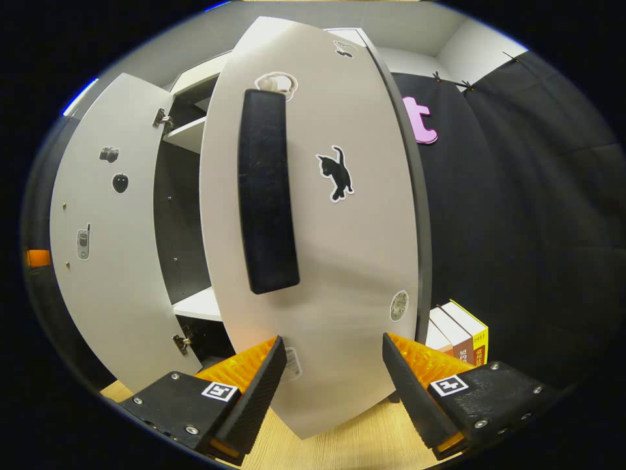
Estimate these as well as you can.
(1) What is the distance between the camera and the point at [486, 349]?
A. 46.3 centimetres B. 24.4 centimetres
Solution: B
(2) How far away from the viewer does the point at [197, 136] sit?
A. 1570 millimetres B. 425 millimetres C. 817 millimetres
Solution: B
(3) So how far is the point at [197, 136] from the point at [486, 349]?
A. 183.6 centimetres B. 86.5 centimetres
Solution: B
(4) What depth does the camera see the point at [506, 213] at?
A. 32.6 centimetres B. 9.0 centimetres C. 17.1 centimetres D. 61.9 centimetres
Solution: D
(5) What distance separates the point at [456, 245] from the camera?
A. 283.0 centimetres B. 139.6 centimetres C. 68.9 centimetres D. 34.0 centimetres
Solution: C
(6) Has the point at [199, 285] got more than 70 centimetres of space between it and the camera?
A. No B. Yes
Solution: A
